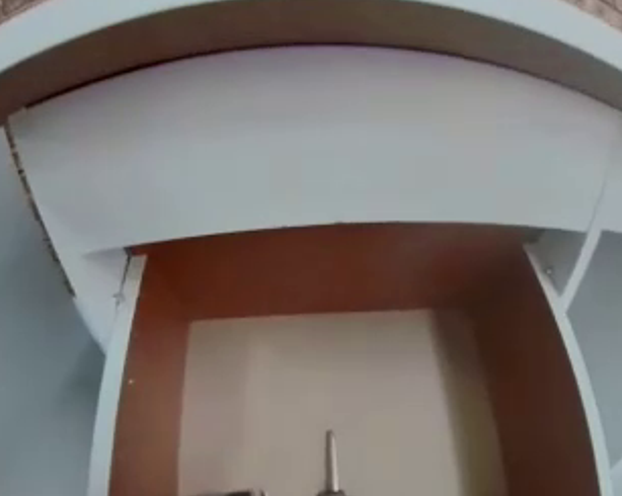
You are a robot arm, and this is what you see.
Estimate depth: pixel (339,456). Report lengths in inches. Roughly 7.8 in from the viewpoint.
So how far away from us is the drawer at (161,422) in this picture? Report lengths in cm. It's about 17.9 cm away.
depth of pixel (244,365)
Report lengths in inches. 9.9 in, roughly.
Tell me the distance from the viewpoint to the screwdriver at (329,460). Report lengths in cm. I'd say 19.6 cm.
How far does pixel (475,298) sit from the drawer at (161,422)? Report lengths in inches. 11.4 in or so.
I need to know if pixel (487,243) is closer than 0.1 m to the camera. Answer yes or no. no
